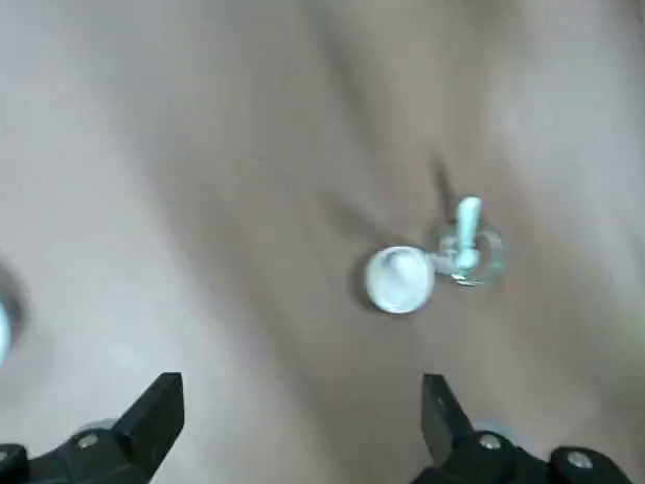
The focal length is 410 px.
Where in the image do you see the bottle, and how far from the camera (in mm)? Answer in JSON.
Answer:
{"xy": [470, 254], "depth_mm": 504}

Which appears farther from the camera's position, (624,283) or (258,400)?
(624,283)

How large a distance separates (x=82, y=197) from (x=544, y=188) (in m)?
0.59

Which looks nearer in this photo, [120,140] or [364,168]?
[120,140]

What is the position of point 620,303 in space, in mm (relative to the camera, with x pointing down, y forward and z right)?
(99, 640, 480)

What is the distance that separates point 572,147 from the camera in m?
0.59

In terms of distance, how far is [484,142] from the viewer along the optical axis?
55.1 centimetres

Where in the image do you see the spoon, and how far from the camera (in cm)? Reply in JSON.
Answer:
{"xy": [467, 216], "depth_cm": 43.4}

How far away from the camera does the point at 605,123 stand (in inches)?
24.00

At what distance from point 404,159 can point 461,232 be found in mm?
124

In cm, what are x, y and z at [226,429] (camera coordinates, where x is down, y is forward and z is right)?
(22.0, 47.2, -11.3)

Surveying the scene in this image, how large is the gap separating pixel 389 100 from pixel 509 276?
0.30m

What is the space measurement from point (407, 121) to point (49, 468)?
19.73 inches

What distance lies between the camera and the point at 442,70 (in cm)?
52.8

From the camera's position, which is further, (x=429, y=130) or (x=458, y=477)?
(x=429, y=130)

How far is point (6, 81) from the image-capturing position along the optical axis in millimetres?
396

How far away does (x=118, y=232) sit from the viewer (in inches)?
16.94

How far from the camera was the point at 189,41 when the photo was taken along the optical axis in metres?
0.44

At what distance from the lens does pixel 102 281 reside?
428mm
